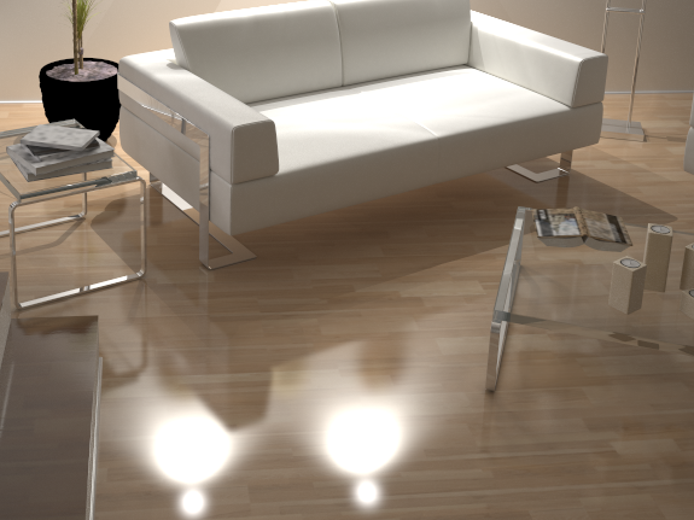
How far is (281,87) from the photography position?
416 centimetres

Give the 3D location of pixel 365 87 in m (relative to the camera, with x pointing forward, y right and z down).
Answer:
(4.34, 0.08, -0.70)

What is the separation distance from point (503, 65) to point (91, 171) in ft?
6.43

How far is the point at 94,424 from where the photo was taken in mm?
2892

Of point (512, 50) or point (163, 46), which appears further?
point (163, 46)

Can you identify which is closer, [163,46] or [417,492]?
[417,492]

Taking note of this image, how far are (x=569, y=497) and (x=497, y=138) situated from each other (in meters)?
1.63

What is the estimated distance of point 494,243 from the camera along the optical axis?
4045mm

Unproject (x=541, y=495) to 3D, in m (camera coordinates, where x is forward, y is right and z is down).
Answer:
(2.84, 0.47, 0.56)

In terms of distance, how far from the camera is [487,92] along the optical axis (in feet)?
14.3

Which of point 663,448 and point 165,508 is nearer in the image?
point 165,508

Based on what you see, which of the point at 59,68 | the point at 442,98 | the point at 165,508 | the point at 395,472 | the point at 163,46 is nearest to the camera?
the point at 165,508

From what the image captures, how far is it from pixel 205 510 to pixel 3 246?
1541 millimetres

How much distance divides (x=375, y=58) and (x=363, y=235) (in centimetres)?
82

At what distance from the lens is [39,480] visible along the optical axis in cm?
251

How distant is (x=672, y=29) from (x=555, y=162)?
1.36m

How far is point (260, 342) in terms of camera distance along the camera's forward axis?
336cm

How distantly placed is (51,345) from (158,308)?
551 mm

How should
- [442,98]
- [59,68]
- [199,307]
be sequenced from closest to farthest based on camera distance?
[199,307] < [442,98] < [59,68]

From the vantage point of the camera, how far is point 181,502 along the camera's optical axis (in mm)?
2713

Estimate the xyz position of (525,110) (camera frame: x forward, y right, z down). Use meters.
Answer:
(4.22, 0.71, -0.59)

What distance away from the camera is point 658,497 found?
2868mm

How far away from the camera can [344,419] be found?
10.0 feet
